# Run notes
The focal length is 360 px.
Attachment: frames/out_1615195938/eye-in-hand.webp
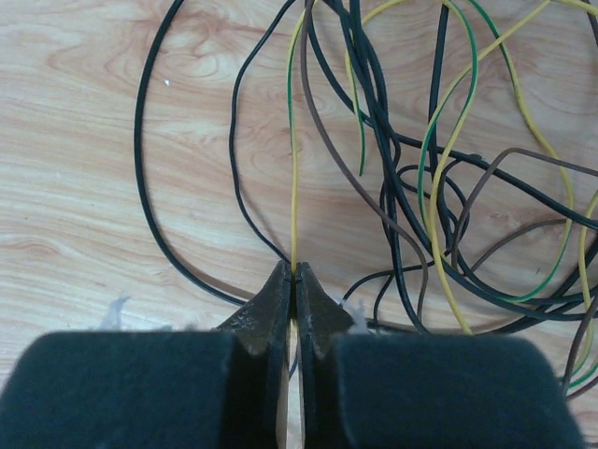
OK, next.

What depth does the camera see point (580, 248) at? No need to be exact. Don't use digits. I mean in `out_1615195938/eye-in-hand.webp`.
Six inches

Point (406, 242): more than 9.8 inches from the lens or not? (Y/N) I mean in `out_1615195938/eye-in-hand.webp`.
N

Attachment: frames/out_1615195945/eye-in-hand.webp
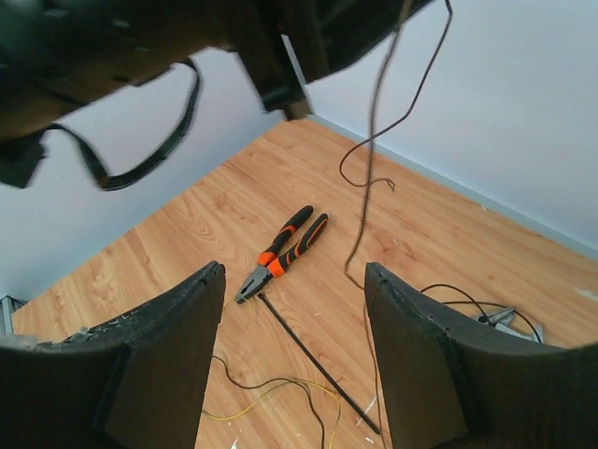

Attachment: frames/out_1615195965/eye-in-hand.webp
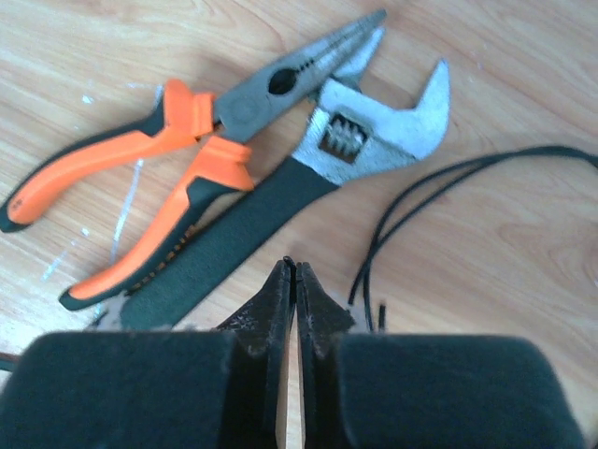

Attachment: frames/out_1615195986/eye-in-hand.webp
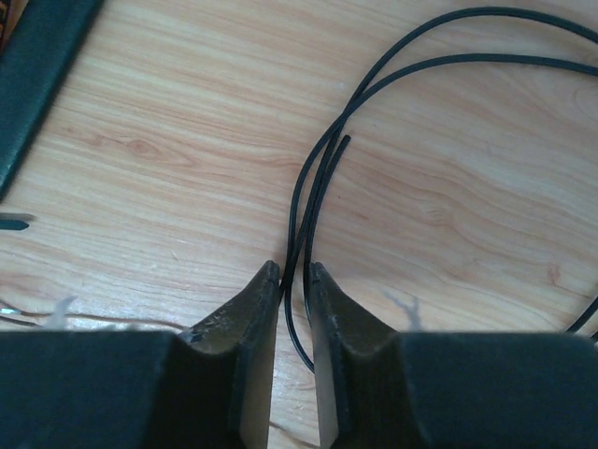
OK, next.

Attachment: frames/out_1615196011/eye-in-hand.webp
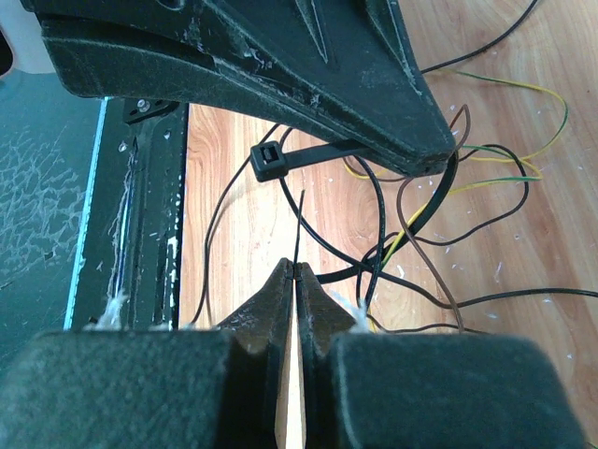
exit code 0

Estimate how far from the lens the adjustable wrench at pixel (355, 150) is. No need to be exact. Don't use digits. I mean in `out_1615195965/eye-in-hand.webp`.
Five inches

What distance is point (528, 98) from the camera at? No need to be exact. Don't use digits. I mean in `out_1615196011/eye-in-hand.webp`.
Ten inches

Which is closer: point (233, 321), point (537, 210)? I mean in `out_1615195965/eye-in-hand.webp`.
Point (233, 321)

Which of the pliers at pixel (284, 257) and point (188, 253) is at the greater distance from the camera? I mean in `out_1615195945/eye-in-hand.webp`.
Point (188, 253)

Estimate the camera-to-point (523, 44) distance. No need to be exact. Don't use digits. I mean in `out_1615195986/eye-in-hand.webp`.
Five inches

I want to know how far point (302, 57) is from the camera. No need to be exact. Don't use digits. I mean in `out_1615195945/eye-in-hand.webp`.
Five inches

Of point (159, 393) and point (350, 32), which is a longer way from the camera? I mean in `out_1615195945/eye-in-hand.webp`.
Point (350, 32)

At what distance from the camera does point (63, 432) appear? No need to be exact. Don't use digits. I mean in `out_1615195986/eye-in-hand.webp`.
One inch

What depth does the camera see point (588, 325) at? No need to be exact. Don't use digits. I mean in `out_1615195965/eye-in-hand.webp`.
Six inches

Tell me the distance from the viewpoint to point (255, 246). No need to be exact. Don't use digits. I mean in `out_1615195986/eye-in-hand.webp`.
Six inches

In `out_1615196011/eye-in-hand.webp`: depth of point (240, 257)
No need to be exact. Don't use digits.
Twelve inches

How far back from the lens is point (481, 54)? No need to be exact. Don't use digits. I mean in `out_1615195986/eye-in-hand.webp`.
Five inches

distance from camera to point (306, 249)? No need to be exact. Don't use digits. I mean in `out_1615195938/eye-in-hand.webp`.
Six inches

